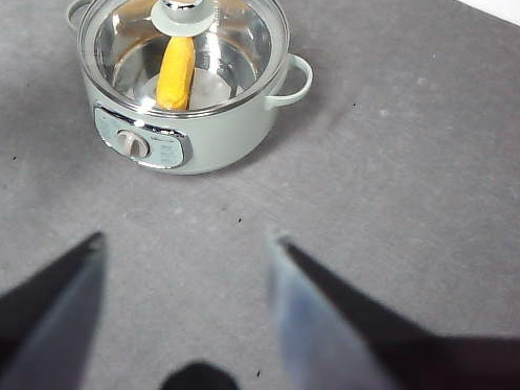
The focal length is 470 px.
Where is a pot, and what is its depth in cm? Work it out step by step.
Location: (185, 100)
Edge pixels: (91, 108), (286, 23)
Apparent size = √((286 − 91)² + (108 − 23)²) = 213 px
True size ≈ 23.6 cm
Distance from the camera = focal length × true size ÷ apparent size = 470 × 23.6 ÷ 213 = 52.1 cm
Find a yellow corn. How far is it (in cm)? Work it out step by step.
Location: (176, 73)
Edge pixels: (160, 70), (192, 75)
Apparent size = √((192 − 160)² + (75 − 70)²) = 32 px
True size ≈ 4.0 cm
Distance from the camera = focal length × true size ÷ apparent size = 470 × 4.0 ÷ 32 = 58.8 cm
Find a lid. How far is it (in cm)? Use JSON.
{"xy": [182, 8], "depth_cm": 47.1}
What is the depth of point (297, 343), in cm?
10.6
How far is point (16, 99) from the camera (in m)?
0.656
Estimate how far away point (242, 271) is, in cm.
52.6
